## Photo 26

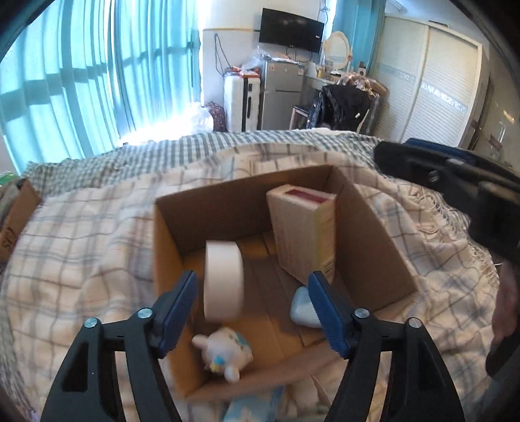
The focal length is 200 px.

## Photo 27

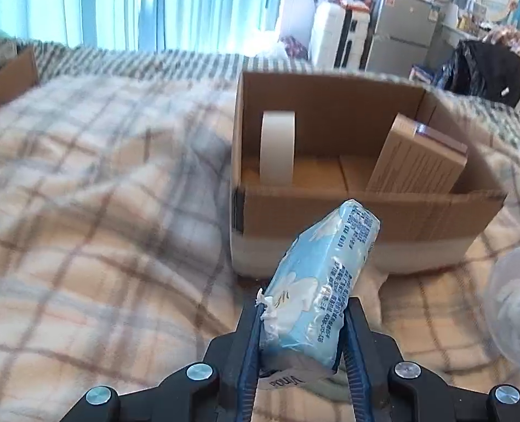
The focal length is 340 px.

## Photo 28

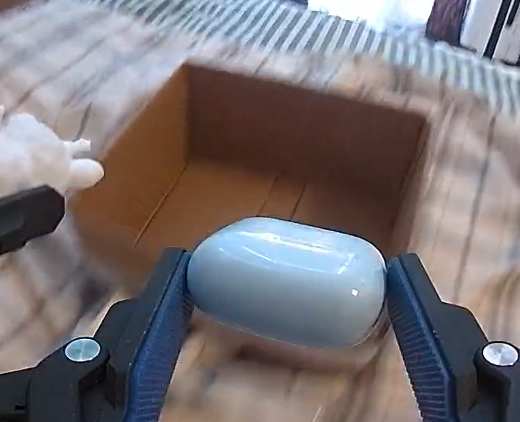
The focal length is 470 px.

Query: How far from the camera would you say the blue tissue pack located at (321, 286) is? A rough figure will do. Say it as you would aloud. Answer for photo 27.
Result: one hundred five millimetres
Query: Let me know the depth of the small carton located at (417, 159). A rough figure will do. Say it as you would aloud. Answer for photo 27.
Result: two hundred sixty-eight millimetres
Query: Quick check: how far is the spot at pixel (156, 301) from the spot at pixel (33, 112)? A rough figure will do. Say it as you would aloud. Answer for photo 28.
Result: four hundred forty millimetres
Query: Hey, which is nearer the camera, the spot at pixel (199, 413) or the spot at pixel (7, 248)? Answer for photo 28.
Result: the spot at pixel (7, 248)
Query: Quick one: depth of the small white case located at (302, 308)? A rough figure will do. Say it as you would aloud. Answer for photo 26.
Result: two hundred two millimetres
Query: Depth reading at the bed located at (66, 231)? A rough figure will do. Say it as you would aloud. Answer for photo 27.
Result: two hundred thirty millimetres
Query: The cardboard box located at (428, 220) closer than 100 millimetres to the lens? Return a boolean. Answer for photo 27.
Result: false
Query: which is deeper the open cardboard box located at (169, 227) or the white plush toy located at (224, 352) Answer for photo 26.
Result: the open cardboard box
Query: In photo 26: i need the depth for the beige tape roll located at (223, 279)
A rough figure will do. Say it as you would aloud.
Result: one hundred sixty-two millimetres
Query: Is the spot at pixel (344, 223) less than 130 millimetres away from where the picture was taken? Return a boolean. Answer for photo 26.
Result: false
